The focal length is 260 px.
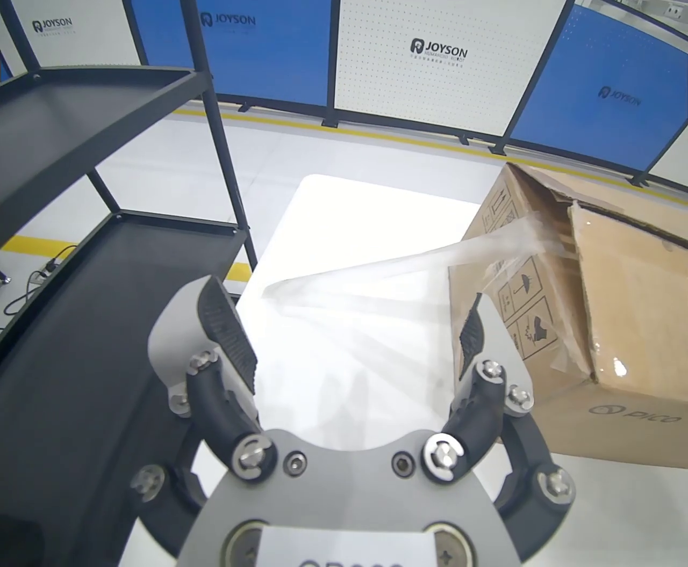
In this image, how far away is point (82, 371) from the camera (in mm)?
433

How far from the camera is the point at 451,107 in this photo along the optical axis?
199.2 centimetres

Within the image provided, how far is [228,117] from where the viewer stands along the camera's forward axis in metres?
2.005

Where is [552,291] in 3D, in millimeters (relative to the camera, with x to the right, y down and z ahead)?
(132, 5, 163)

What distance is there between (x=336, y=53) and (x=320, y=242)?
2.127 meters

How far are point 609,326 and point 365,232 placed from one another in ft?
1.059

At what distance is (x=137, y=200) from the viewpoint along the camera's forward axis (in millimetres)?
1294

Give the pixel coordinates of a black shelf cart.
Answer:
[108,258]

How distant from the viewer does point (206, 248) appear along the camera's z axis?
63.4cm

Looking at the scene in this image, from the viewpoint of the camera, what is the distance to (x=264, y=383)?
0.844 ft

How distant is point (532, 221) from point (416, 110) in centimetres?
231.5

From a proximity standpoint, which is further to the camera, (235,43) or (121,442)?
(235,43)

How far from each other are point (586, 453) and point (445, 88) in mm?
2409

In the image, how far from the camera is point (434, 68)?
71.03 inches

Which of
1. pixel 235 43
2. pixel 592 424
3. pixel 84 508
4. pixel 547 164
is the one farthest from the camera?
pixel 547 164

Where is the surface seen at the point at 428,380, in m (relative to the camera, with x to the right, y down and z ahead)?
(0.087, 0.108, 0.282)

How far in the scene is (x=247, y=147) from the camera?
175.5cm

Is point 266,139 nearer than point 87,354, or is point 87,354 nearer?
point 87,354
